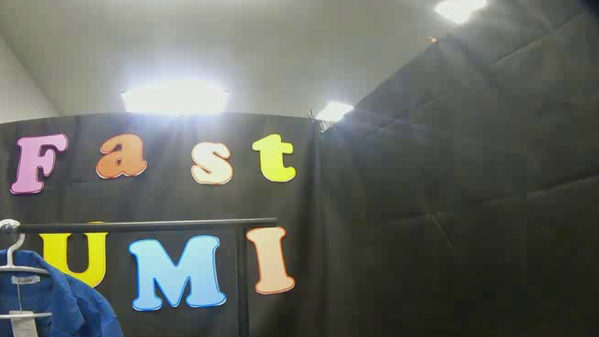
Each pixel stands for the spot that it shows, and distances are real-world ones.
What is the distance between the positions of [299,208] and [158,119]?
31.17 inches

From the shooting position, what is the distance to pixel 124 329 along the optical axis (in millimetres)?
738

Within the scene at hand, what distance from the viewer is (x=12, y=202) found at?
75.7 centimetres

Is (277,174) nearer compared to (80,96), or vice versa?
(277,174)

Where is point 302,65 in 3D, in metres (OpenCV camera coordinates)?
(0.075, -1.110, 2.631)

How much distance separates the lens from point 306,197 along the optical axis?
1.330 meters

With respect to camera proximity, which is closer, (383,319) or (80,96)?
(383,319)

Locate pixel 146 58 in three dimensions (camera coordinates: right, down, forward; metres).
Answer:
(-1.214, -1.146, 2.127)

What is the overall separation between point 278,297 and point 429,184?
74.6cm

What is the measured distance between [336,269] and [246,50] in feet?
6.882

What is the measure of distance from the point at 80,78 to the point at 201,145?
6.236ft

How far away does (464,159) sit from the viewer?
2.402ft

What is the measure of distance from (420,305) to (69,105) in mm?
3321

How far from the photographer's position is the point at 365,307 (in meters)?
0.919

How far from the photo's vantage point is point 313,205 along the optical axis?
1.325 meters

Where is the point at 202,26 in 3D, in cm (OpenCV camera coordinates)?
(-65.8, -129.7, 196.3)

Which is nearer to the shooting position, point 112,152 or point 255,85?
point 112,152

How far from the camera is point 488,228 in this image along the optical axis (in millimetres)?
605

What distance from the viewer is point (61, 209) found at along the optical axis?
852 mm

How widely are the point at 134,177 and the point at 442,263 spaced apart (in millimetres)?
1145

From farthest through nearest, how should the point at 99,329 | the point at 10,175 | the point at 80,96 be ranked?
the point at 80,96
the point at 10,175
the point at 99,329

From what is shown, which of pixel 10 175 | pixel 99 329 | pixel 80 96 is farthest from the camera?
pixel 80 96

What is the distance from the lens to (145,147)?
44.44 inches
